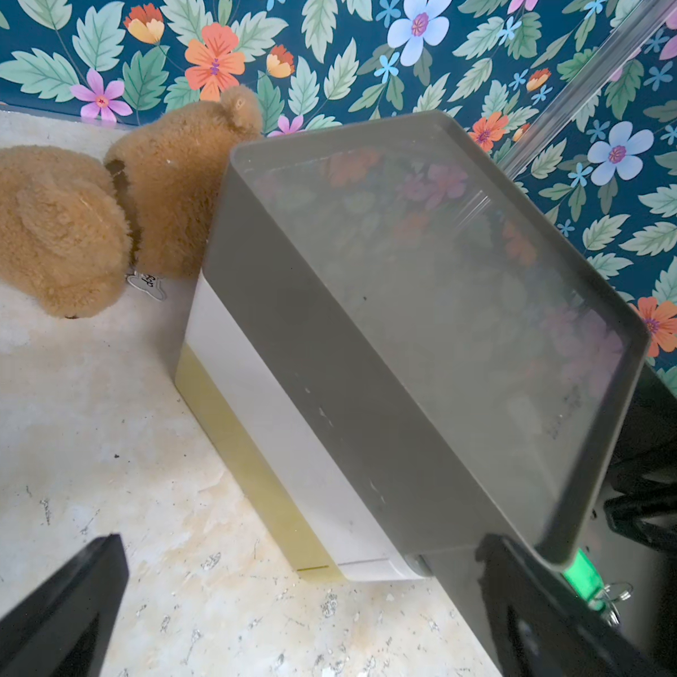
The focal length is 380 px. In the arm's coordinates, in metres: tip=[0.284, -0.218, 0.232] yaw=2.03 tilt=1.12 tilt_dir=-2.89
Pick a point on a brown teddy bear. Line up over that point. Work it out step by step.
Brown teddy bear: at (57, 217)
Going straight down, the gripper lands at: (185, 596)
Error right in the picture ≈ -0.126 m
Error up in the picture ≈ 0.181 m
Picture right, in the arm's axes = (cos(yaw), sin(yaw)) = (cos(2.03), sin(2.03)) = (-0.443, 0.896)
Picture up, in the arm's axes = (-sin(yaw), cos(yaw)) = (-0.896, -0.443)
Move = error right · picture right + error up · picture up = -0.126 · (-0.443, 0.896) + 0.181 · (-0.896, -0.443) = (-0.106, -0.193) m
Goal = tip + move = (0.284, -0.218) + (-0.106, -0.193) = (0.178, -0.411) m
Length of the move = √((-0.106)² + (-0.193)²) = 0.220 m
Already lined up (within 0.02 m)? 0.220 ≥ 0.02, so no
